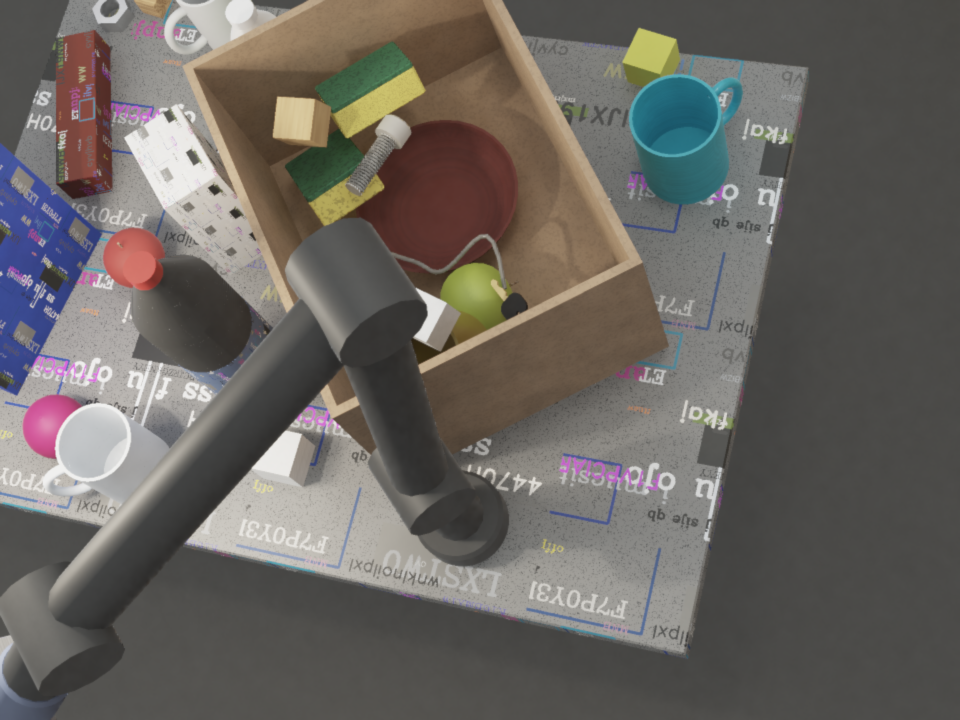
the cube located at <301, 121> range from camera: 4.9 feet.
the cube located at <301, 121> to the spot at <529, 98> dist: 0.9 feet.
the bolt located at <386, 141> depth from viewpoint: 5.0 feet.
the nut located at <114, 21> distance from viewpoint: 5.9 feet.
nearer of the spot at <89, 88> and the spot at <952, 70>: The spot at <89, 88>.
est. distance the bolt located at <386, 141> to the nut located at <114, 21>: 1.5 feet.
